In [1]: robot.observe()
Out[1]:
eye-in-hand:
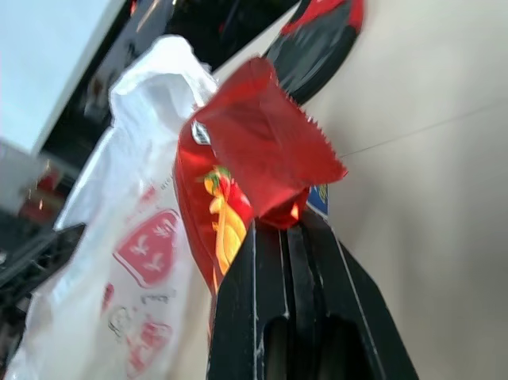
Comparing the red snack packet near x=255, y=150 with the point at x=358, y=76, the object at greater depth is the point at x=358, y=76.
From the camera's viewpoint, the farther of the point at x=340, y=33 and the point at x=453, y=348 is the point at x=340, y=33.
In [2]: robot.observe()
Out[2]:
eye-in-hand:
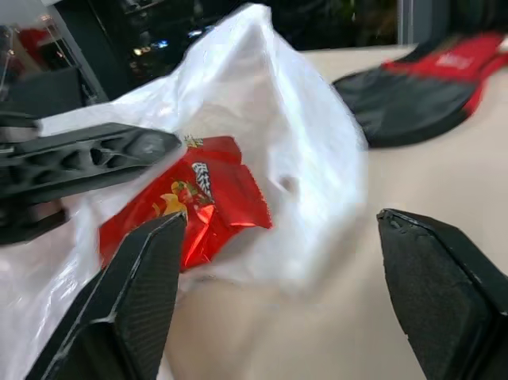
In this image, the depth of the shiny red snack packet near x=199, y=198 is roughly 174 millimetres.
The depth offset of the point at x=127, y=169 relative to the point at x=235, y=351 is -32 millimetres.
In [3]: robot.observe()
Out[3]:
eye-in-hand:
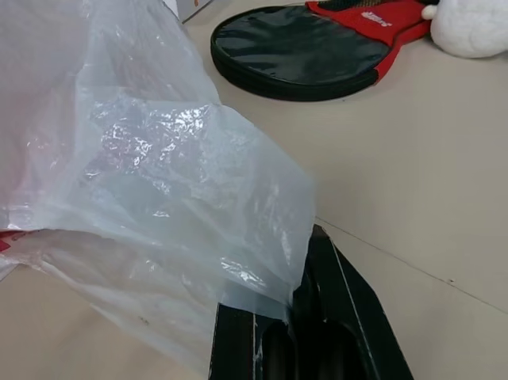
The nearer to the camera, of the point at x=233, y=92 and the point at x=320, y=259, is the point at x=320, y=259.
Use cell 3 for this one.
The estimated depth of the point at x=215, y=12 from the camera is 362 millimetres.
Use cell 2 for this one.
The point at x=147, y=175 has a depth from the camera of 148 millimetres.
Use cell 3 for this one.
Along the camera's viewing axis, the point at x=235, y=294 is 62 millimetres out.
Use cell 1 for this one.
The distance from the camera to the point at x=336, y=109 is 272 millimetres.
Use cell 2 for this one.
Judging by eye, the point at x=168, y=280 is 79 millimetres from the camera.
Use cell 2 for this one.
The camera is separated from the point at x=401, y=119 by 303 millimetres.
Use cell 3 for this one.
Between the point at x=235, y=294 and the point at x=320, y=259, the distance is 19 millimetres.
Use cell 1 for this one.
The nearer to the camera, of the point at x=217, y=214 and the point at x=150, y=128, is the point at x=217, y=214.
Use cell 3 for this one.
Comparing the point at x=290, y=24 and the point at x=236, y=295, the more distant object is the point at x=290, y=24.
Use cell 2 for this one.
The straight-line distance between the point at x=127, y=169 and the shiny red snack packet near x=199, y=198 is 46 millimetres.
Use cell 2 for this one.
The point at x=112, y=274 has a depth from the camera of 65 millimetres.
